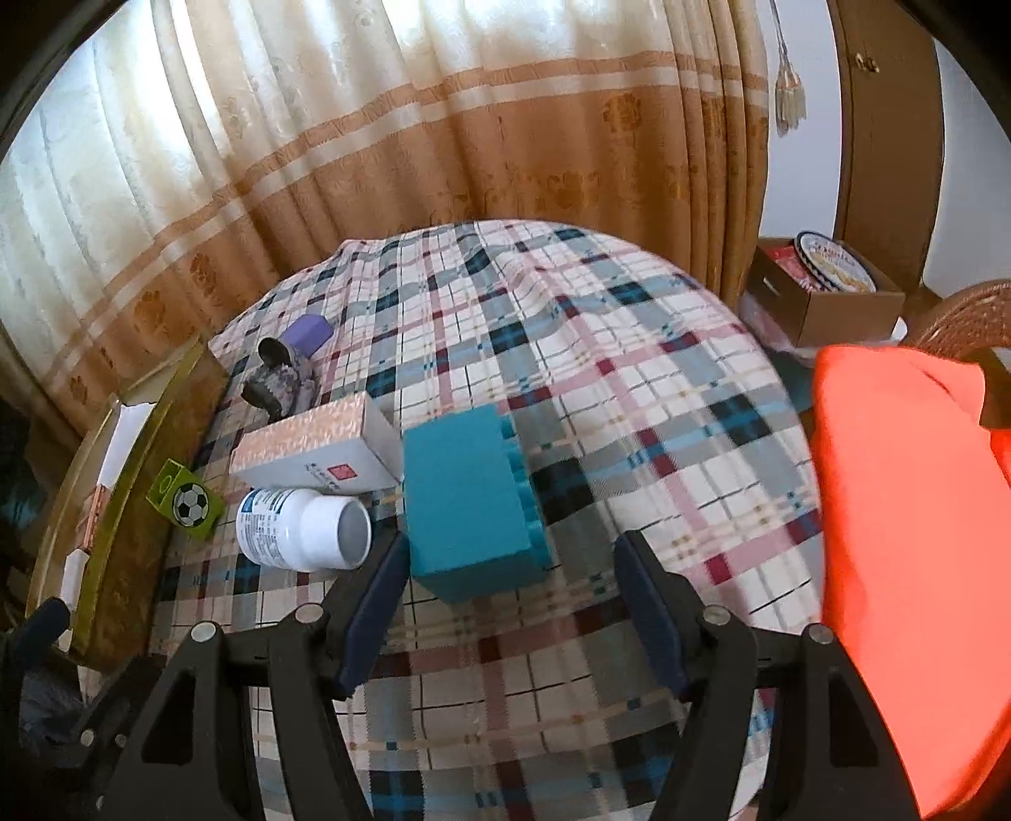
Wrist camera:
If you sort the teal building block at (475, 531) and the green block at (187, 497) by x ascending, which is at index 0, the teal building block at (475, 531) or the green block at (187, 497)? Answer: The green block
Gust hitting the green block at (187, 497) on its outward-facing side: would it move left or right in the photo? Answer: Right
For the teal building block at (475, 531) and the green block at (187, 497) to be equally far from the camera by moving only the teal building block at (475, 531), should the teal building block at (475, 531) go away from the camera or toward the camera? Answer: Away from the camera
